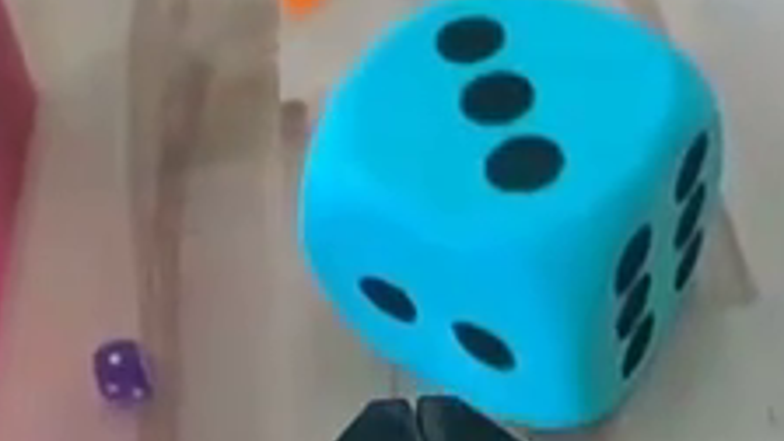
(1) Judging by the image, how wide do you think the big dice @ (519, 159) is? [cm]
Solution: 9.9 centimetres.
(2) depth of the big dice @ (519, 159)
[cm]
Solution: 24.8 centimetres.
